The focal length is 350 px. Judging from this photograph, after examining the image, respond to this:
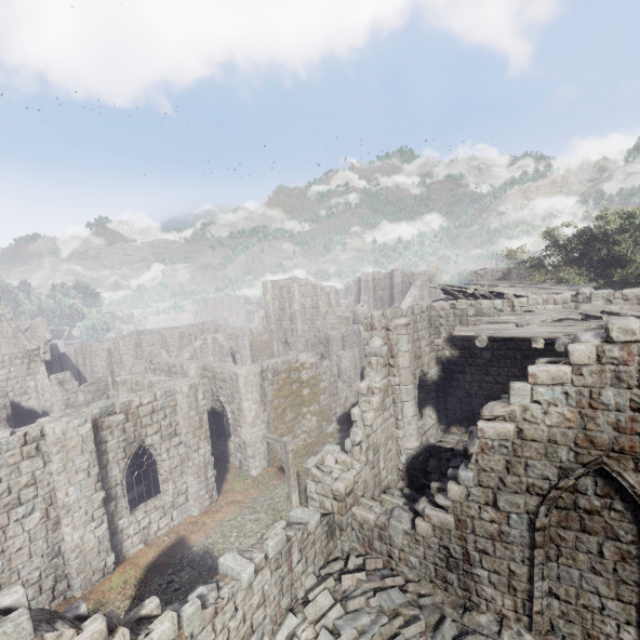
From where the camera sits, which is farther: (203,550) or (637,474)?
(203,550)

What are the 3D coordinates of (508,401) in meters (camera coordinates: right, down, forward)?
(4.12, 1.81, 7.52)

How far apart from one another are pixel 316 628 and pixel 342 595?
1.04m

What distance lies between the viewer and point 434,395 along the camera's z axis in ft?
58.1

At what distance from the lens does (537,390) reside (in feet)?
23.6

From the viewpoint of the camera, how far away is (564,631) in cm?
749

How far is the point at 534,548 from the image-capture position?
7.43 metres

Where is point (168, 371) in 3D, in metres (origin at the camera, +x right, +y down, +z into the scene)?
(-11.10, 3.85, 25.27)

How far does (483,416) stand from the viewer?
782cm

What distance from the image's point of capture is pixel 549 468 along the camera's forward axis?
285 inches

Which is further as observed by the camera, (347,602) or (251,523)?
(251,523)

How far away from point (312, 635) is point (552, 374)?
25.3 feet

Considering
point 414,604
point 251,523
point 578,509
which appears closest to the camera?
point 578,509

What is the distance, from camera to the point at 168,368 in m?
25.2

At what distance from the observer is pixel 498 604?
806 cm

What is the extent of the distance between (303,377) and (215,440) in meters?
6.93

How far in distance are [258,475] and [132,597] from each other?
810cm

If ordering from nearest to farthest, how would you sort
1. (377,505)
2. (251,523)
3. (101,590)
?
(377,505) < (101,590) < (251,523)

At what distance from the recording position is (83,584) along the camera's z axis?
12.5m

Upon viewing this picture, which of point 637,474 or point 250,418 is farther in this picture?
point 250,418

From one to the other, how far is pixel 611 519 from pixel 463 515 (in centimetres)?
288

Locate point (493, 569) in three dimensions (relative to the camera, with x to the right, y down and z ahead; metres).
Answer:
(4.08, 5.89, 8.04)

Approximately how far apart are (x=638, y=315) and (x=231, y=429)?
64.3ft
